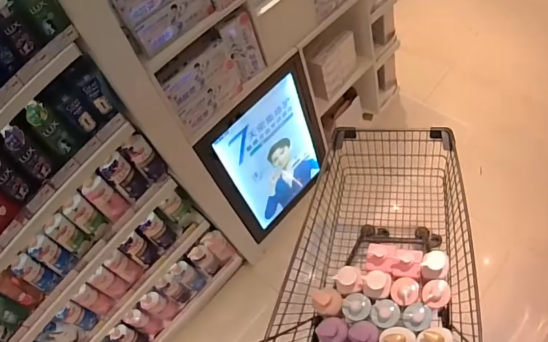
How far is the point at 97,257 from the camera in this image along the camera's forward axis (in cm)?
134.9

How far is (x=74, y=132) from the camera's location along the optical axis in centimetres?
106.1

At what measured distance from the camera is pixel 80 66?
3.302ft

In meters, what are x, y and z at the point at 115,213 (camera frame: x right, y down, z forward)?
(-0.520, 0.144, 1.297)

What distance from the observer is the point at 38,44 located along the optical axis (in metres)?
0.848

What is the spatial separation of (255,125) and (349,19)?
0.616 meters

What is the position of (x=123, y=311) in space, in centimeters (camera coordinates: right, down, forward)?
(-62.1, 58.0, 157.0)

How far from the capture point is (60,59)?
2.895ft

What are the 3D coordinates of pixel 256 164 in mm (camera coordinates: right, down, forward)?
(-67, -27, 1620)

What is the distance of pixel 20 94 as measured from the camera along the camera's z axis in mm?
851

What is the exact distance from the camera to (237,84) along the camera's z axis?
1.318 m

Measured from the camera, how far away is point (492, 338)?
5.122 ft

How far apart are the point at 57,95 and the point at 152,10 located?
13.55 inches

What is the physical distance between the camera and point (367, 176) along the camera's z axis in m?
1.448

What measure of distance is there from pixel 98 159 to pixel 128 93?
0.219 meters
